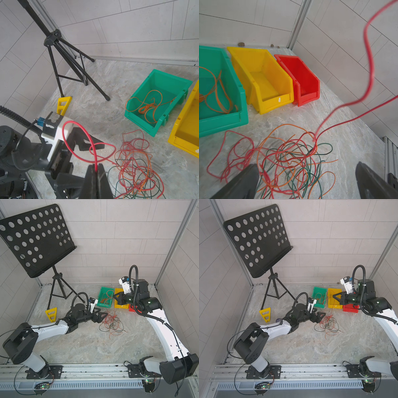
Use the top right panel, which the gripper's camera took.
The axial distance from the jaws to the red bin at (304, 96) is 0.272 meters.
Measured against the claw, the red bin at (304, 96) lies left.
